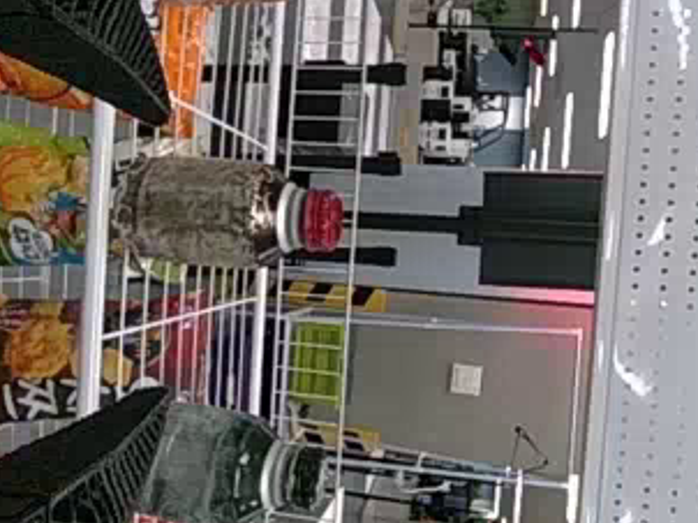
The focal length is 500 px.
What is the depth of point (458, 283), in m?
2.043
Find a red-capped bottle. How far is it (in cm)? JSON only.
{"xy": [199, 211], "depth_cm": 28.3}
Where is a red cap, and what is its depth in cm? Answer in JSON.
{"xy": [324, 221], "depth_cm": 29.3}
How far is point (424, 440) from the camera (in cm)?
212.8
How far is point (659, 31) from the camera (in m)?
0.462
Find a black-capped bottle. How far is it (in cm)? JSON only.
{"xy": [211, 466], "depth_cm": 30.1}
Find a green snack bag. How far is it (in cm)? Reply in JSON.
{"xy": [31, 188], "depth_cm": 47.4}
